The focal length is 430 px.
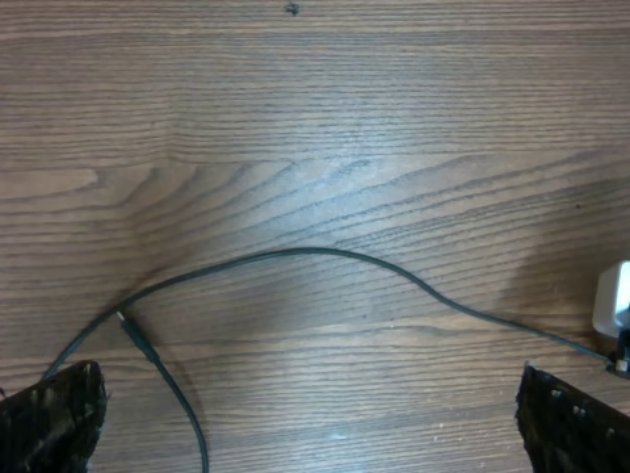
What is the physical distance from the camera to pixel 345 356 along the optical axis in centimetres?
31.3

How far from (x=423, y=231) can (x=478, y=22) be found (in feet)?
0.534

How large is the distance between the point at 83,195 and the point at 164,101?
0.273 ft

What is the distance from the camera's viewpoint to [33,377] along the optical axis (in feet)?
0.938

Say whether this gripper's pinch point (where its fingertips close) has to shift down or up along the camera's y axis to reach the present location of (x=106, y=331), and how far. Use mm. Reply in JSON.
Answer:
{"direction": "down", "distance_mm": 31}

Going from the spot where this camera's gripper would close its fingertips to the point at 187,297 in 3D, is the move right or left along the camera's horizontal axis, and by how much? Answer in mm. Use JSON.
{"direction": "left", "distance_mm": 89}

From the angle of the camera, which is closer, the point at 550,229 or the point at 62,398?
the point at 62,398

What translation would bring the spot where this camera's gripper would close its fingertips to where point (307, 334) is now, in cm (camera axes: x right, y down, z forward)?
(-0.5, 3.7, 21.3)

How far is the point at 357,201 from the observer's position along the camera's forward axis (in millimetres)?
310

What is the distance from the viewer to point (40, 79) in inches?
11.06

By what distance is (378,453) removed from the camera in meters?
0.319

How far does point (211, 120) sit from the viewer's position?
29.6 cm

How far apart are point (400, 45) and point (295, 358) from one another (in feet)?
0.788

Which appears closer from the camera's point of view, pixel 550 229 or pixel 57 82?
pixel 57 82

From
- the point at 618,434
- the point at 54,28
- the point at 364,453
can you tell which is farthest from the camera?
the point at 364,453

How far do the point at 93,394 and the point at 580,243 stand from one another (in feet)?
1.169

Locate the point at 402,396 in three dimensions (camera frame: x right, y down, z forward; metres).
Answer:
(0.066, 0.120, 0.319)

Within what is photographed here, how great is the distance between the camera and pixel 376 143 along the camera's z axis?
1.019 feet

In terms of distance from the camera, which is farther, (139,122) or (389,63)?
(389,63)

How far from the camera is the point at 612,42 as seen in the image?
1.090 feet

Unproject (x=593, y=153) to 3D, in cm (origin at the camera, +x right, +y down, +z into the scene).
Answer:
(22.1, -6.6, 33.3)

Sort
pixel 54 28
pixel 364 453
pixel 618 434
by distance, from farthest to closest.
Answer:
1. pixel 364 453
2. pixel 54 28
3. pixel 618 434

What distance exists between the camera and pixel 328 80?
1.001ft

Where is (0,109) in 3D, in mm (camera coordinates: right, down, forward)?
(-206, -83, 278)

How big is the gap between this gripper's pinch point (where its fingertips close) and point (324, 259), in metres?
0.214

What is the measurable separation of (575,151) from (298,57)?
0.227 meters

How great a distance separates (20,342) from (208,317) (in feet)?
0.406
